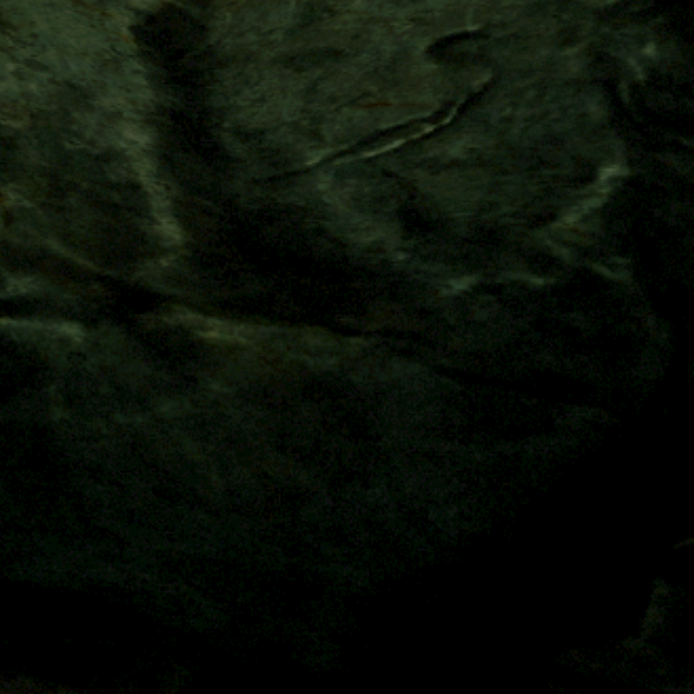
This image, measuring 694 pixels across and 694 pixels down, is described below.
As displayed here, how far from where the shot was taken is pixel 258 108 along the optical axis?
110 centimetres

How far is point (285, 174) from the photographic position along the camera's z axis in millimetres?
1052

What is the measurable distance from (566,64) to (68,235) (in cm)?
72

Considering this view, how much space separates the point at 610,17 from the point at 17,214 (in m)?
0.86

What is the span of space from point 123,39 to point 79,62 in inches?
3.8

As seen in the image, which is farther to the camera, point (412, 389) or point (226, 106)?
point (226, 106)

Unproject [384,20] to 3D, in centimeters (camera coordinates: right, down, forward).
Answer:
(5, -51, 109)

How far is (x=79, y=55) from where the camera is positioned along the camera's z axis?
107cm

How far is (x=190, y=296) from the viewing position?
2.97 feet

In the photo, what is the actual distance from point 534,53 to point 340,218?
34 cm

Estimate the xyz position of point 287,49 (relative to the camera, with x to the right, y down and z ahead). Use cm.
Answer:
(-10, -49, 112)

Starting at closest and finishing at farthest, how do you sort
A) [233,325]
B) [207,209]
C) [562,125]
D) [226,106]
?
[233,325] < [562,125] < [207,209] < [226,106]

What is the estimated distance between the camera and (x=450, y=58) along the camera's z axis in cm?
104

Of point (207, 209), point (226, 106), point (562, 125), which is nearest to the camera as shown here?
point (562, 125)

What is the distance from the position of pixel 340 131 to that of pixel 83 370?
0.53 metres

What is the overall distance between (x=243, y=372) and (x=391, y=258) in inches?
10.2

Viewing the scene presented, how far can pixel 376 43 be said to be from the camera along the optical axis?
1079 mm

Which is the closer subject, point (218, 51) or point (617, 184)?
point (617, 184)

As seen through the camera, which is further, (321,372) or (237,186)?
(237,186)

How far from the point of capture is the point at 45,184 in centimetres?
96

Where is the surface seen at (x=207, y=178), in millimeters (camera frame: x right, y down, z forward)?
(-225, -269, 1055)

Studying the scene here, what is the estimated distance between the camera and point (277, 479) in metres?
0.96

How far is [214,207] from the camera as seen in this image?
1.04 meters
